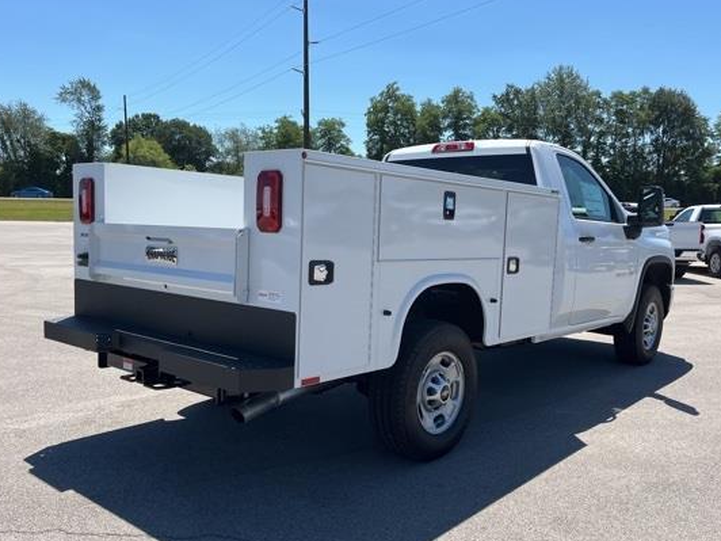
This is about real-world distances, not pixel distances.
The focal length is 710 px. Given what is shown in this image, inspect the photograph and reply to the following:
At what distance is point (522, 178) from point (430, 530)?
10.8 ft

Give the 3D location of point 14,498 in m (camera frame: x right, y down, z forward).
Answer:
(-1.94, 1.28, 3.96)

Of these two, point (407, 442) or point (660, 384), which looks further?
point (660, 384)

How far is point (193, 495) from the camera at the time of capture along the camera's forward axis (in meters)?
4.07

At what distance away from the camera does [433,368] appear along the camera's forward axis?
457 centimetres

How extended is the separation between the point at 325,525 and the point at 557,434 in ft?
7.52

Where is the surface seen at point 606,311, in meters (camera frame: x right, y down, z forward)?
(2.36, 0.39, 6.71)

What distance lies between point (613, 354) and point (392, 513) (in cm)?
528

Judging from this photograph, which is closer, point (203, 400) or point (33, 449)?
point (33, 449)

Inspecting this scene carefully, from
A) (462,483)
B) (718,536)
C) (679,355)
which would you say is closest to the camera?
(718,536)

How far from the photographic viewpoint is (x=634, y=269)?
7.12 meters

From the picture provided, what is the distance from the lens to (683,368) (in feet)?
25.1

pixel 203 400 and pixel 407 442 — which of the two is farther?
pixel 203 400

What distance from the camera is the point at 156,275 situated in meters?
4.35

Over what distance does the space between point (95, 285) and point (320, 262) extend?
203cm

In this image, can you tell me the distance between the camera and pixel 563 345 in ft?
29.2

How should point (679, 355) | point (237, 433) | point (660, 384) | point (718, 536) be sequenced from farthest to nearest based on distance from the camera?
point (679, 355) > point (660, 384) > point (237, 433) > point (718, 536)

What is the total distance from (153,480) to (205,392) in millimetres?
649

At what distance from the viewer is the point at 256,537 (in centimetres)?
356

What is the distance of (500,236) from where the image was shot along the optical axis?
4.93 m

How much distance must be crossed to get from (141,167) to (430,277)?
7.59ft

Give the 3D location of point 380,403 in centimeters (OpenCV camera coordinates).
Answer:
(12, 82, 435)

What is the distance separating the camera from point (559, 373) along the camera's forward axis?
7266mm
